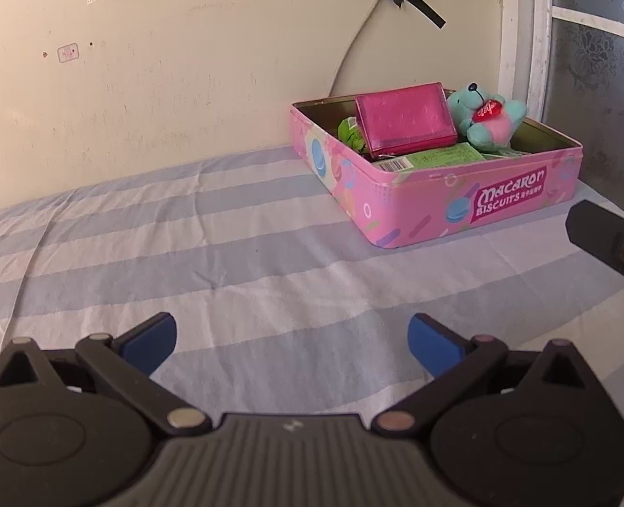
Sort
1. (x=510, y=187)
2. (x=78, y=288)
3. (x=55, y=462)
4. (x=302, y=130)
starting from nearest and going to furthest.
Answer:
(x=55, y=462), (x=78, y=288), (x=510, y=187), (x=302, y=130)

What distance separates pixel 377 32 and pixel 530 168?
333 millimetres

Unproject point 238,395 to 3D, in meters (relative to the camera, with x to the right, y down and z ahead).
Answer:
(-0.044, 0.088, 0.203)

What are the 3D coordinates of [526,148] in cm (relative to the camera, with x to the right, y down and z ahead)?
(31.8, -14.8, 43.7)

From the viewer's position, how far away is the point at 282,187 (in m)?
0.415

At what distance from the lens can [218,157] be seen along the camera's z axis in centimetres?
51.6

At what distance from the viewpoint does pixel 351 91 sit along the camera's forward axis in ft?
1.727

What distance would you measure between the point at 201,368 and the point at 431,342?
0.162 meters

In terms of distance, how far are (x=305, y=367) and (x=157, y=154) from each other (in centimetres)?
42.7

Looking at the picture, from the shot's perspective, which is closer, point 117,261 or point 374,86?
point 117,261

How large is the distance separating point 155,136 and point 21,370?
0.488 meters

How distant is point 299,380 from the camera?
0.695 feet

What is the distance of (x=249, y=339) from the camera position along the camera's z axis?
0.239 m

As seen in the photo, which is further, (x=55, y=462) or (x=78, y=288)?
(x=78, y=288)

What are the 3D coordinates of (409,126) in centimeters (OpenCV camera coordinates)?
(10.2, -12.9, 34.1)

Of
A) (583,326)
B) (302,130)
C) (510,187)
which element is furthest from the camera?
(302,130)

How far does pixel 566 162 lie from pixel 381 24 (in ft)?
1.141

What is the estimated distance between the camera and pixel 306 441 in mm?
58

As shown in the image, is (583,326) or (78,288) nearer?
(583,326)

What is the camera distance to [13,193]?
0.439 meters

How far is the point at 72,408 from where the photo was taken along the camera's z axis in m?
0.055

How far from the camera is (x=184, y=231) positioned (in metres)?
0.349

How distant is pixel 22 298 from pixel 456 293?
402 mm
